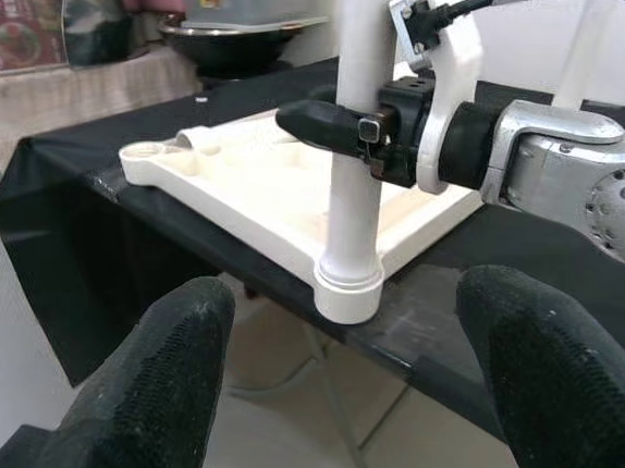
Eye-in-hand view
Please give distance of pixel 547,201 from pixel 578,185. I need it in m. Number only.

0.017

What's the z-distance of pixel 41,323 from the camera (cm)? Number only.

79.7

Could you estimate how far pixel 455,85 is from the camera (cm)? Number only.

23.0

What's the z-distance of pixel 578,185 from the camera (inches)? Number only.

8.4

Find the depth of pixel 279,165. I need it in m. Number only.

0.545

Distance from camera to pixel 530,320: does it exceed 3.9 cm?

Yep

